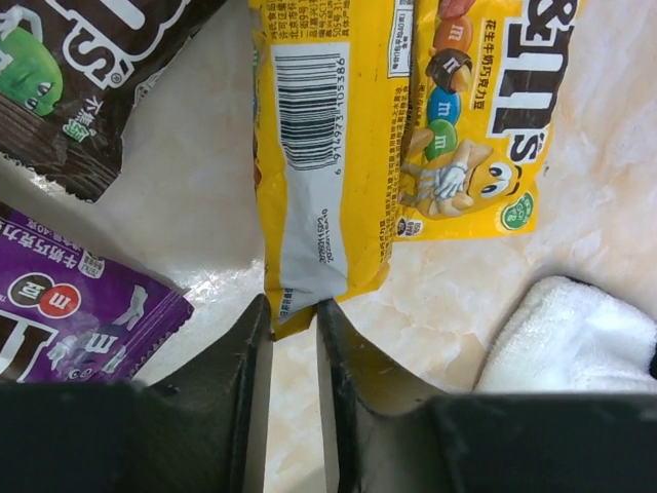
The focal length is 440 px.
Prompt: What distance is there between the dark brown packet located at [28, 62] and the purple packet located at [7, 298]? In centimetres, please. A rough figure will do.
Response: 6 cm

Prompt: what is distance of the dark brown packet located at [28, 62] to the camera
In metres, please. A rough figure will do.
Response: 0.10 m

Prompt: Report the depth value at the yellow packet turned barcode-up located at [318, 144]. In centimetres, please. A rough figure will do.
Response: 11 cm

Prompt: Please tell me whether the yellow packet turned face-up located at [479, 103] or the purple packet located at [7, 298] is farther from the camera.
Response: the yellow packet turned face-up

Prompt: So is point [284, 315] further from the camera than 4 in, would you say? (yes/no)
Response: yes

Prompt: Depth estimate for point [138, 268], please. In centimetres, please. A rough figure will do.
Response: 15 cm

